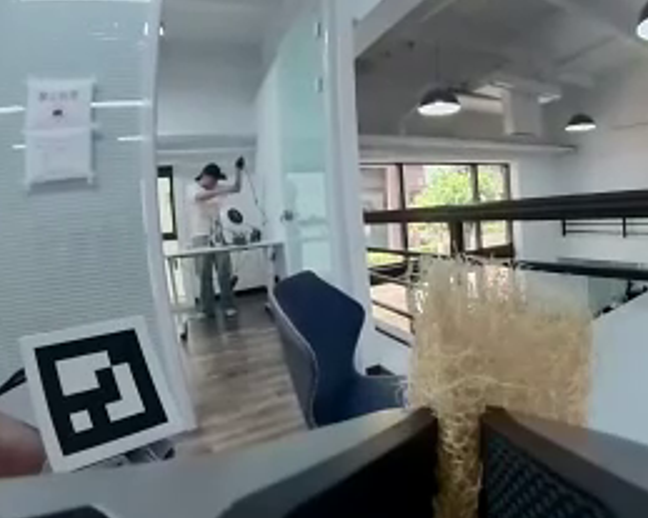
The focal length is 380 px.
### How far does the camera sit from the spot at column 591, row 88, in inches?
213.1 in

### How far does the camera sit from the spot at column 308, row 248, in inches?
106.1 in

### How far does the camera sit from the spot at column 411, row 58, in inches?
202.0 in

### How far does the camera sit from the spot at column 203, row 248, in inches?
158.2 in

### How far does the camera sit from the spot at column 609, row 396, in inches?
13.4 in

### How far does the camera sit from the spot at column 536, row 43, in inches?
182.8 in

